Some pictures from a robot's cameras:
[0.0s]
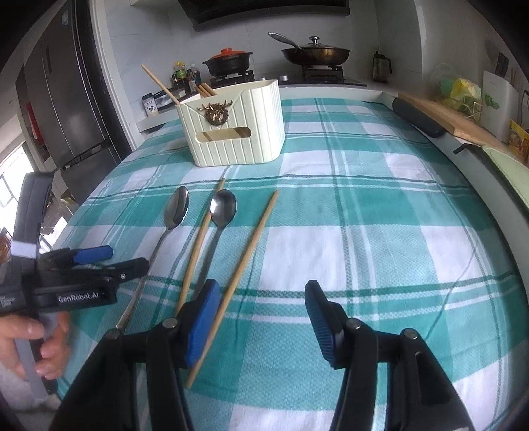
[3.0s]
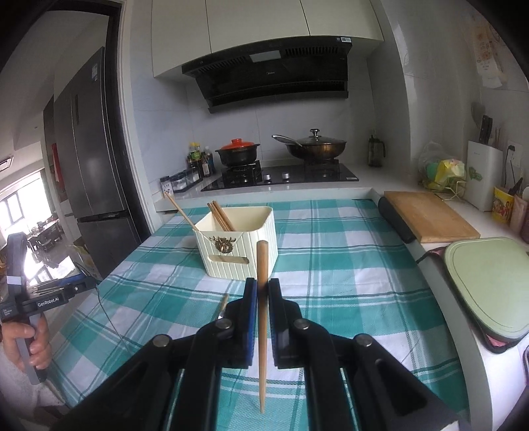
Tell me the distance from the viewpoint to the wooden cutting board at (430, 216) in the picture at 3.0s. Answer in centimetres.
Approximately 40.3 cm
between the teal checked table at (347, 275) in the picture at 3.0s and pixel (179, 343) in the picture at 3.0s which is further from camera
The teal checked table at (347, 275) in the picture at 3.0s
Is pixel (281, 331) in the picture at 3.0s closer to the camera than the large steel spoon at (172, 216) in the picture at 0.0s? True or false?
True
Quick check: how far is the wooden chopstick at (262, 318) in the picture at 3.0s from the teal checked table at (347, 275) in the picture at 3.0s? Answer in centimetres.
Approximately 33.8 cm
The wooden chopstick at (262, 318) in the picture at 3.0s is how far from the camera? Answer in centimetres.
Approximately 12.2 cm
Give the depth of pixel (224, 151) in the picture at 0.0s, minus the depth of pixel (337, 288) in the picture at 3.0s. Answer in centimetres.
-6.1 cm
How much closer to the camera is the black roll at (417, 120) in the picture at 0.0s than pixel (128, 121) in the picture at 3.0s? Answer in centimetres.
37.6 cm
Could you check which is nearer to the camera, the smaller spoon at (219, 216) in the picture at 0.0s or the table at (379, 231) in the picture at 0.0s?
The table
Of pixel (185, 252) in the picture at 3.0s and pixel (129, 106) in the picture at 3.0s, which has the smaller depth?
Pixel (185, 252) in the picture at 3.0s
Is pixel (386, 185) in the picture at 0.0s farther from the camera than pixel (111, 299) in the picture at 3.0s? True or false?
False
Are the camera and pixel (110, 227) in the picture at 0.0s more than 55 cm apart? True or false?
False
